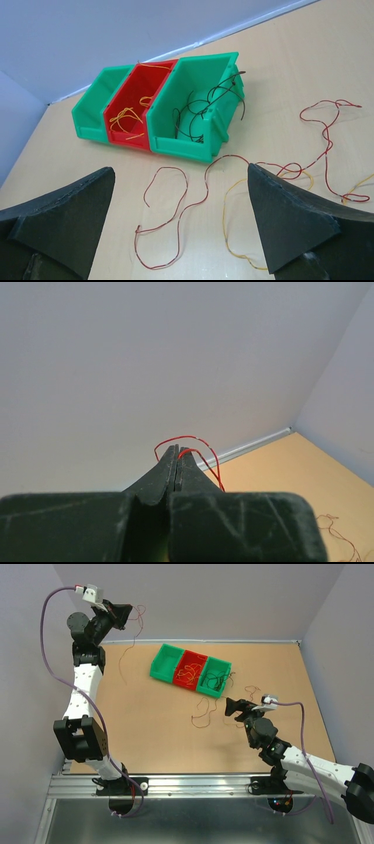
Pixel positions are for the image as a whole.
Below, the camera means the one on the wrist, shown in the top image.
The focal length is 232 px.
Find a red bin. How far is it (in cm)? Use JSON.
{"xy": [135, 87], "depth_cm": 49.8}
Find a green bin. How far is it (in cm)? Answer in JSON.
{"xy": [87, 116], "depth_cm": 54.3}
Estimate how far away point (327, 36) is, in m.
0.415
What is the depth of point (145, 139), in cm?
40.1
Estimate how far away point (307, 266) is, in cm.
7.6
